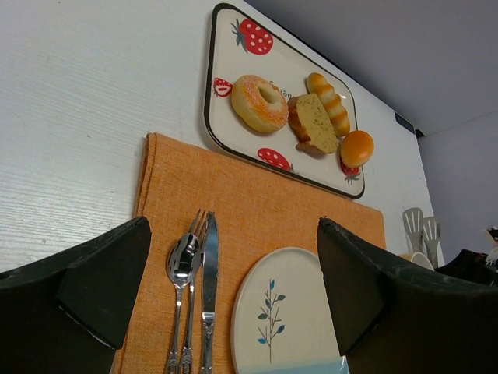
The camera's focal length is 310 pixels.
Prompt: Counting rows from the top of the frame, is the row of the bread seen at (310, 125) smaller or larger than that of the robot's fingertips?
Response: Smaller

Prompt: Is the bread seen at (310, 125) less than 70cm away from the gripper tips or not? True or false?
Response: True

